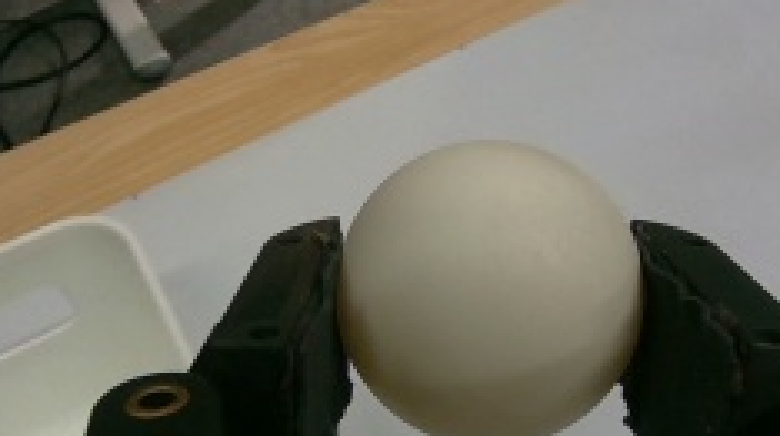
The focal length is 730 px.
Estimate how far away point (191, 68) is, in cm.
142.2
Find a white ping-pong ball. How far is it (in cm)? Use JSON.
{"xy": [488, 277], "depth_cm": 8.5}
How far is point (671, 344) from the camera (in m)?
0.087
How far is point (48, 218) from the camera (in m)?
0.382
